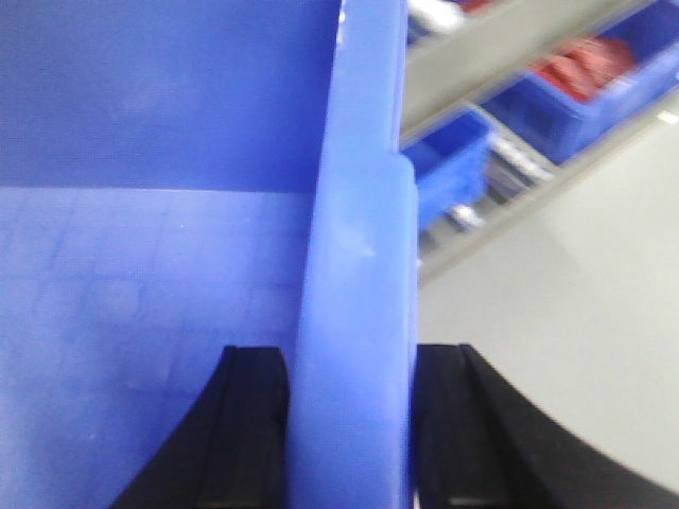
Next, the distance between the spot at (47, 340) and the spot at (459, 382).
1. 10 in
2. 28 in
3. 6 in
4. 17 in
1.
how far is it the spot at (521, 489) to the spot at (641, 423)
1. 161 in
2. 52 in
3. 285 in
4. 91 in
2.
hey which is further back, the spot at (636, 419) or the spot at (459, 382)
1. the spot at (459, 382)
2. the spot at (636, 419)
2.
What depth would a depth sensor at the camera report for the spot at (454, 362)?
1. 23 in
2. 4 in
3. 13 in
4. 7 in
2.
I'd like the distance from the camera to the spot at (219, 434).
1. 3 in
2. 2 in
1.
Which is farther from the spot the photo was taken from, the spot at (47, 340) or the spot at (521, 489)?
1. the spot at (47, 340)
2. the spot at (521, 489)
1.
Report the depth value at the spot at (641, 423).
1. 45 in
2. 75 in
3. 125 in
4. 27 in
1.
